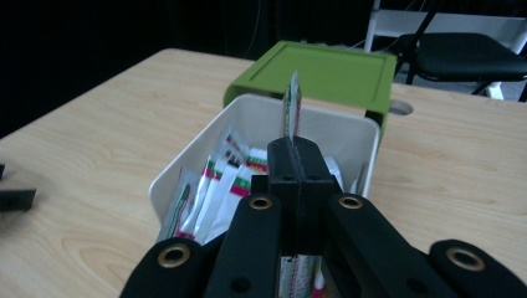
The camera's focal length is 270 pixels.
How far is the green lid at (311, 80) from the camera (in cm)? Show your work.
Physical span ≈ 13.6 cm
Edge pixels: (246, 70), (390, 93)
Span in the image = √((390 - 246)² + (93 - 70)²) = 146 px
Depth = focal length · physical span / span in the image = 270 · 13.6 / 146 = 25.2 cm
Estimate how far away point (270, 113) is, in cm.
25.8
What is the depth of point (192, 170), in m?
0.206
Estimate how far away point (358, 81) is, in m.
0.253
